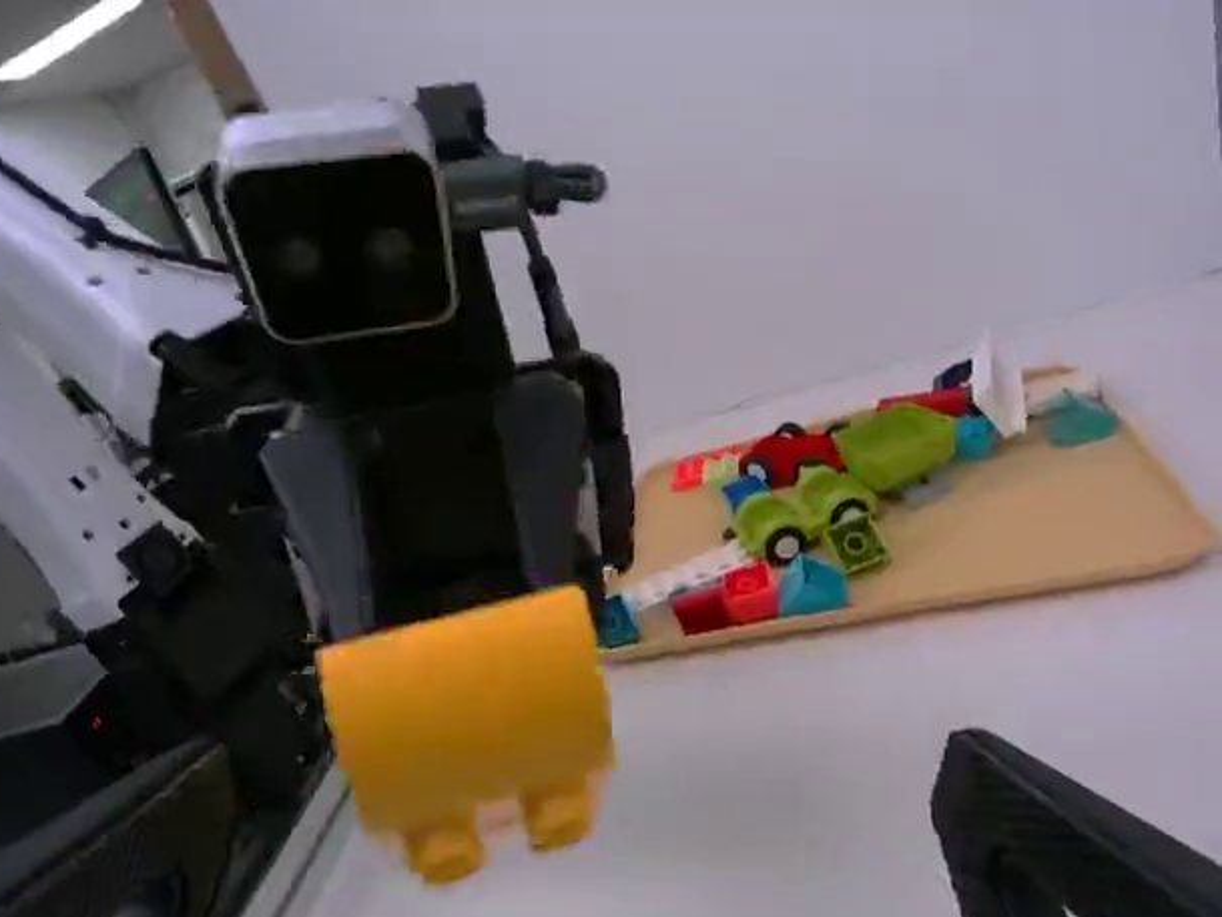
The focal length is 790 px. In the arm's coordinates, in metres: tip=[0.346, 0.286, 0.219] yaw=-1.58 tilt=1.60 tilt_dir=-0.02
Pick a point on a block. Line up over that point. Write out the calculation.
Block: pixel (470, 707)
Going straight down, the gripper lands at: (588, 779)
Offset right in the picture ≈ -0.010 m
Offset up in the picture ≈ 0.004 m
Picture right, in the arm's axes = (cos(yaw), sin(yaw)) = (cos(-1.58), sin(-1.58)) = (-0.009, -1.000)
Picture up, in the arm's axes = (-sin(yaw), cos(yaw)) = (1.000, -0.009)
Move = offset right × picture right + offset up × picture up = -0.010 × (-0.009, -1.000) + 0.004 × (1.000, -0.009) = (0.004, 0.010) m
Goal = tip + move = (0.346, 0.286) + (0.004, 0.010) = (0.350, 0.296) m
Distance to move = √(0.004² + 0.010²) = 0.011 m
Lined up before moving (within 0.02 m)? 0.011 < 0.02, so yes
